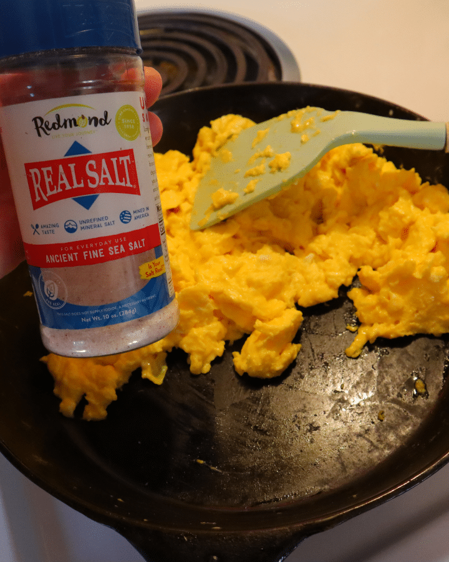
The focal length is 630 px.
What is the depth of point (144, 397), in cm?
36.0
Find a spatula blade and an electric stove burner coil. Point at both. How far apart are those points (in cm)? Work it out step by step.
Spatula blade: pixel (261, 163), depth ≈ 38.6 cm
Electric stove burner coil: pixel (205, 51), depth ≈ 51.1 cm
Difference across the image ≈ 12.1 cm
Depth difference = 51.1 - 38.6 = 12.5 cm
Distance = √(difference across the image² + depth difference²) = √(12.1² + 12.5²) = 17.4 cm
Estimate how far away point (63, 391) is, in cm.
35.5
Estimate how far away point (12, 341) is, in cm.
36.2
